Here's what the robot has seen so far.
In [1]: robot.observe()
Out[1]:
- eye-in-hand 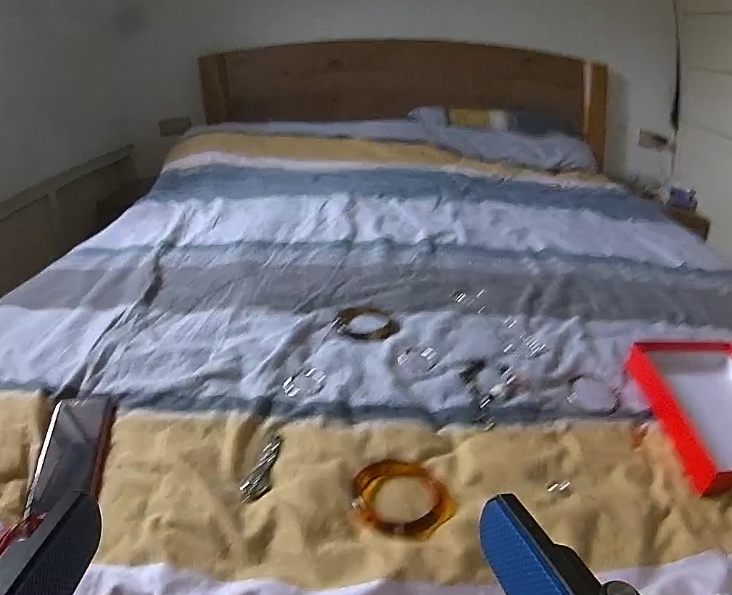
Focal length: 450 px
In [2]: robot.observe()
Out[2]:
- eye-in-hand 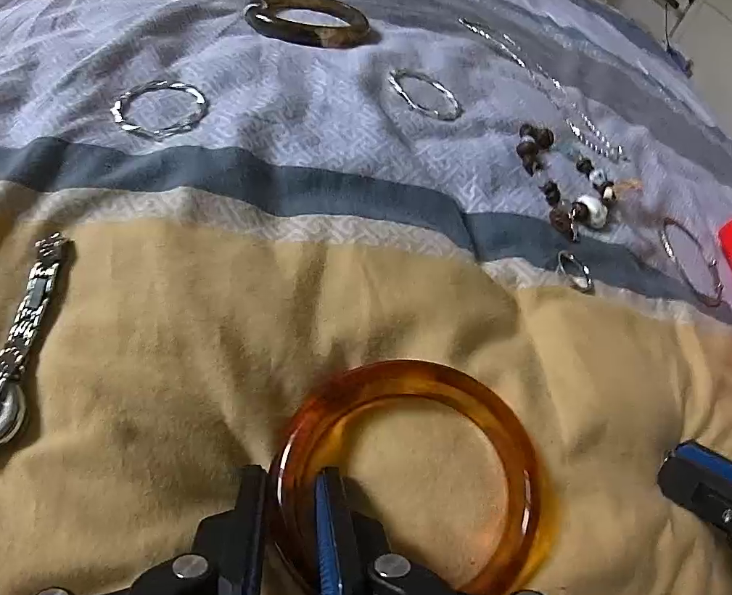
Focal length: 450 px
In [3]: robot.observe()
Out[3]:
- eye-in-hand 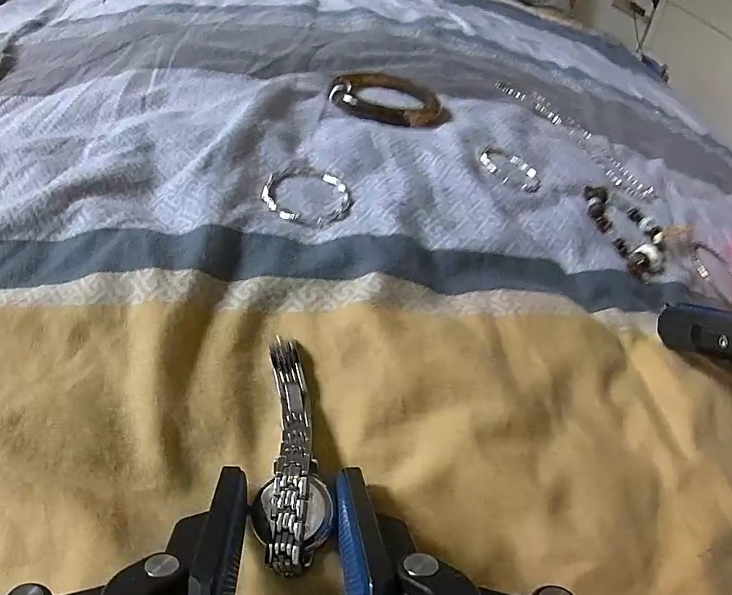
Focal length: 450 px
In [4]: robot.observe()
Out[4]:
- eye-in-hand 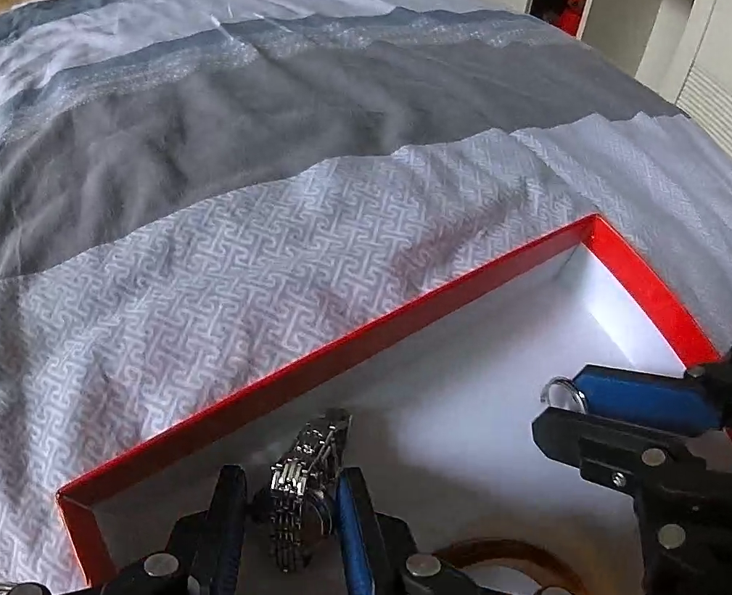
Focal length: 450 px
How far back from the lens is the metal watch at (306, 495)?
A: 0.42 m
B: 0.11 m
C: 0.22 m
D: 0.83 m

B

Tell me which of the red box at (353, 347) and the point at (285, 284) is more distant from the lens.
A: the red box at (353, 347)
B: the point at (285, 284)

B

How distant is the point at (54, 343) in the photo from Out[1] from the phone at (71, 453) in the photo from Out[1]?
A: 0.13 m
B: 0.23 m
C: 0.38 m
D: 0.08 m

B

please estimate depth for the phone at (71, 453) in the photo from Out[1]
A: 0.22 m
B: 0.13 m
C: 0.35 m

C

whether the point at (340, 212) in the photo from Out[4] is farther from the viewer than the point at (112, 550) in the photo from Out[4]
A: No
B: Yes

B

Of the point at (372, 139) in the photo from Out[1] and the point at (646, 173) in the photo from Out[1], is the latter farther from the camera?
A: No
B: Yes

B

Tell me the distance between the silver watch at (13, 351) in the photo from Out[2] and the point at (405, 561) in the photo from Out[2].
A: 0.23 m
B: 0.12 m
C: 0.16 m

B

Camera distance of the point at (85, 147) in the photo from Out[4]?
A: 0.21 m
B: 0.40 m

A

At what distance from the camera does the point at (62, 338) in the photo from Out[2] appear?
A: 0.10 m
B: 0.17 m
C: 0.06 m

A

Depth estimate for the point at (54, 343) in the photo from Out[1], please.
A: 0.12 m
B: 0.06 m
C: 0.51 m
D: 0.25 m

C

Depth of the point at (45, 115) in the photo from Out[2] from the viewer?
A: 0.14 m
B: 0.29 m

A

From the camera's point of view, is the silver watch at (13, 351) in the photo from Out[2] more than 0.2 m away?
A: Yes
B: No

B

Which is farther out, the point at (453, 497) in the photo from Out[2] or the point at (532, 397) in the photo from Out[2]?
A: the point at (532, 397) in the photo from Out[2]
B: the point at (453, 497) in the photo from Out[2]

A

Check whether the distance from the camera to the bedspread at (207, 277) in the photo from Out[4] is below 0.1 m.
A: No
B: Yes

A

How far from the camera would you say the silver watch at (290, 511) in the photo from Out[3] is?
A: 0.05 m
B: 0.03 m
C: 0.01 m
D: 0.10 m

D

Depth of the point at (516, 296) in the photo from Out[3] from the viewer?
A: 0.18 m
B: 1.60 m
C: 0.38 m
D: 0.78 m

A

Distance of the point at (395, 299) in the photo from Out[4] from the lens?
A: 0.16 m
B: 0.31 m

A

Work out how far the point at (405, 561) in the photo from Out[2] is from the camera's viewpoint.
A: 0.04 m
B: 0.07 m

B

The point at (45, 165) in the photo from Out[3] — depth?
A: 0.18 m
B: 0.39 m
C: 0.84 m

A

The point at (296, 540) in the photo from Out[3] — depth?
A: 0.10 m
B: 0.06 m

A

